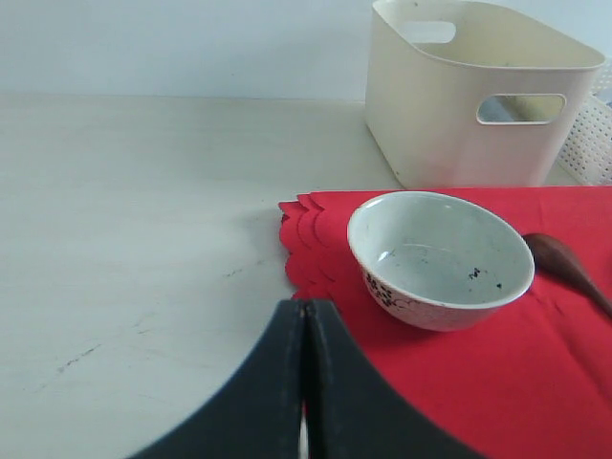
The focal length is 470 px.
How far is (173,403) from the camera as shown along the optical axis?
28.2 centimetres

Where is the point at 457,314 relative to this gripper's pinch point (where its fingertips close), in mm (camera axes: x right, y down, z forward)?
(86, 29, 150)

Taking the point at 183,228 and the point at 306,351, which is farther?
the point at 183,228

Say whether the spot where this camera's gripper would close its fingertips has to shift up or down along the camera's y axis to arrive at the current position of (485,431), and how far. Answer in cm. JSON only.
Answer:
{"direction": "down", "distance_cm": 9.2}

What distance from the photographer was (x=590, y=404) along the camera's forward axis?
277mm

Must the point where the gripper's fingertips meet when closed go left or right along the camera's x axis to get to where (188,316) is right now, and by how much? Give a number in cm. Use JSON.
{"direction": "left", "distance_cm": 8.4}

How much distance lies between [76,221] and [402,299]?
30.3cm

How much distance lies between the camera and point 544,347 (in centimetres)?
30.8

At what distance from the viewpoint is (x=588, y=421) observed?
0.880 feet

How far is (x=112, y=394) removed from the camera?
0.29 meters

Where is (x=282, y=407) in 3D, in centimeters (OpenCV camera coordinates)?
(-0.3, 3.0, 7.1)

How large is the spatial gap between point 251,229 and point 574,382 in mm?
260

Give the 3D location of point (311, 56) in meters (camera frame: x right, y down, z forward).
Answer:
(0.009, -0.200, 0.624)

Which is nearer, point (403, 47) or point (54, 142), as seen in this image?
point (403, 47)

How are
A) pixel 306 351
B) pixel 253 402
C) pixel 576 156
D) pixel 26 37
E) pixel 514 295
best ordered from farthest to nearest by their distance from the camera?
pixel 26 37, pixel 576 156, pixel 514 295, pixel 306 351, pixel 253 402

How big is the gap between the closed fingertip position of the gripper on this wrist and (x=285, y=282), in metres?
0.24

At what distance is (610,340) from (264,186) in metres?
0.31

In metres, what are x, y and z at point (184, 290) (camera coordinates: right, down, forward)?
(-0.091, 0.062, 0.356)

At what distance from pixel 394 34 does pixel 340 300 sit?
249 millimetres

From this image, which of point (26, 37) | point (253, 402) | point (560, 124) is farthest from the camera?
point (26, 37)

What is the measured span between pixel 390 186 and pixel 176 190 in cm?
21.2

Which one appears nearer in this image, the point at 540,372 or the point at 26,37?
the point at 540,372

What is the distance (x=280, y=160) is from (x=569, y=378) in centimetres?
33.1

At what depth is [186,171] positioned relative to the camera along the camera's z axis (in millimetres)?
493

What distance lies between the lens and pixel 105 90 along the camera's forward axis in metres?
0.65

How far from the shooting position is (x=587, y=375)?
29.3cm

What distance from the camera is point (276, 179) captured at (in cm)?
48.2
